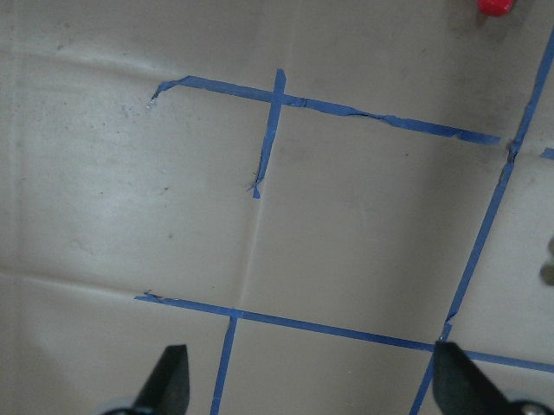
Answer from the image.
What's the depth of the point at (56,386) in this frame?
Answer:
Around 49.2 cm.
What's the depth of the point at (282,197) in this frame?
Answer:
Around 41.4 cm.
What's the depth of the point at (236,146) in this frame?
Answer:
Around 39.9 cm.
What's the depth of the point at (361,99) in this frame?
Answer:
Around 38.3 cm.
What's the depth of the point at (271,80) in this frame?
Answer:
Around 38.0 cm.
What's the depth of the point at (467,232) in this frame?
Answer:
Around 42.1 cm.
